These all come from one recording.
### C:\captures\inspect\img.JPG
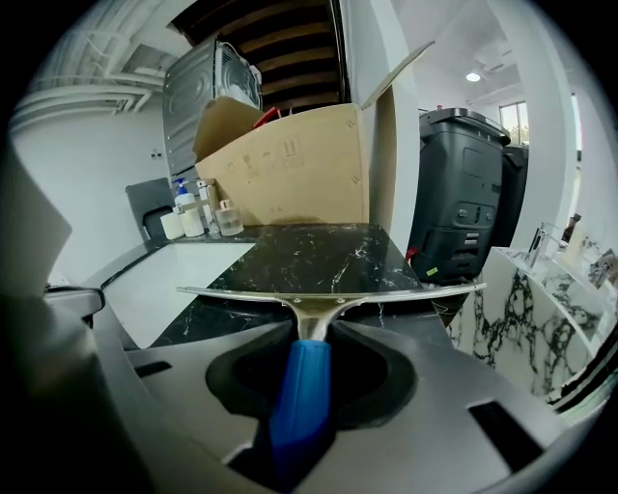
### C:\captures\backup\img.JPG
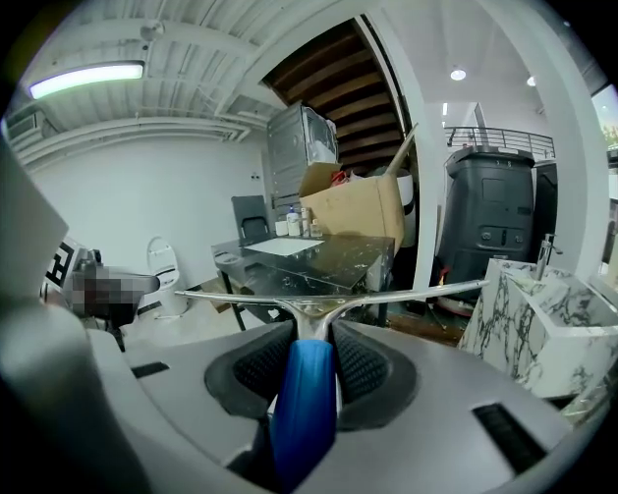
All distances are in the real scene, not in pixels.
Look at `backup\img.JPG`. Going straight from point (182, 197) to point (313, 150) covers 213.4 cm.
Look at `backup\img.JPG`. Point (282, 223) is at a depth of 102.5 cm.
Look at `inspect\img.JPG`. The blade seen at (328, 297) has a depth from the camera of 14.0 cm.
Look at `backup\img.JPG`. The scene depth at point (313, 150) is 119.4 cm.
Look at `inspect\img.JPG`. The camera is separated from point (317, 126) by 26.2 cm.
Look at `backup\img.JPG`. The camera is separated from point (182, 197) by 186.1 cm.
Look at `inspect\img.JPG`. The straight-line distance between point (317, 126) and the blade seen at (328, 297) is 33.8 cm.
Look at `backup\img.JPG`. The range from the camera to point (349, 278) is 32.5 cm.
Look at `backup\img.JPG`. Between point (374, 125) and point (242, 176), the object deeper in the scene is point (242, 176).
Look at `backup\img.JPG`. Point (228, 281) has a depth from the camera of 100.9 cm.
